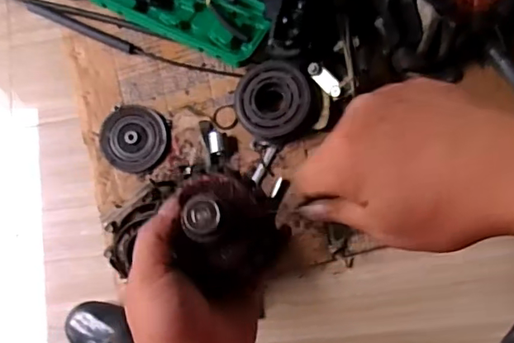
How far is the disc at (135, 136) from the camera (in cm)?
83.5
